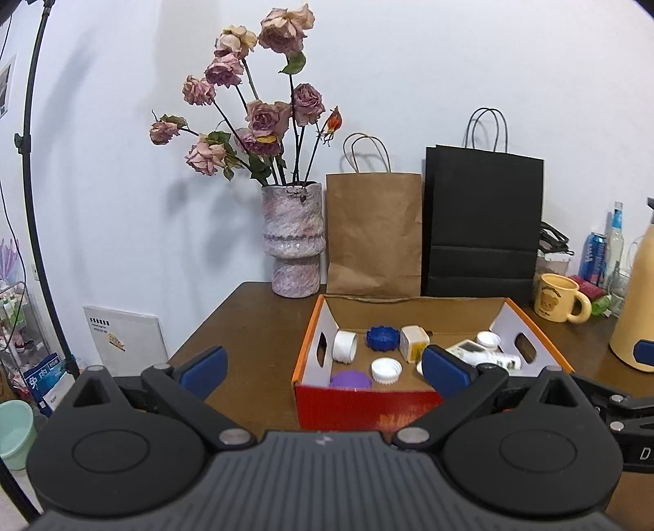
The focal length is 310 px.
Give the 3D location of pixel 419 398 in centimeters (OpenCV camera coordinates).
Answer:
(9.3, 12.4, 27.3)

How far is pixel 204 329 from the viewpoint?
524mm

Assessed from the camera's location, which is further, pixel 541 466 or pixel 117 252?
pixel 117 252

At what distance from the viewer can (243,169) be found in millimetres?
685

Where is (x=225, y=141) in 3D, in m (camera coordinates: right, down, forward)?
(-0.204, -0.269, 0.565)

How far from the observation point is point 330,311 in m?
0.50

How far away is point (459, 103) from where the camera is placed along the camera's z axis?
561mm

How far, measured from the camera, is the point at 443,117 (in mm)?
578

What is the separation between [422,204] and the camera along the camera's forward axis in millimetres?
606

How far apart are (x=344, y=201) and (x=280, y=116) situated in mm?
240

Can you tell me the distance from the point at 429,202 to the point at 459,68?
342mm

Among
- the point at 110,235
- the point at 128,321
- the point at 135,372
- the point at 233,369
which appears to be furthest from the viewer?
the point at 135,372

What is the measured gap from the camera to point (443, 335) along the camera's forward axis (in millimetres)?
485

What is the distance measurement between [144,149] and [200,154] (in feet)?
1.31

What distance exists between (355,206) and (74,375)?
83.1 cm

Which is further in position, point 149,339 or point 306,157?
point 149,339

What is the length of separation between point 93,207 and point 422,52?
1048 mm

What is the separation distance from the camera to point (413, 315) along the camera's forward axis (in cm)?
48.8

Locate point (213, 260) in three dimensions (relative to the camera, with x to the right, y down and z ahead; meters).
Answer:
(-0.298, -0.031, 0.777)

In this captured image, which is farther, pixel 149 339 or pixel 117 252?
pixel 149 339

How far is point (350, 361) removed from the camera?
418mm

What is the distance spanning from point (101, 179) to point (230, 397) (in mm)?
834

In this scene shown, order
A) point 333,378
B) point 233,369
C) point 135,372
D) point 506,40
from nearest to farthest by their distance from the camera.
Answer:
point 333,378, point 233,369, point 506,40, point 135,372
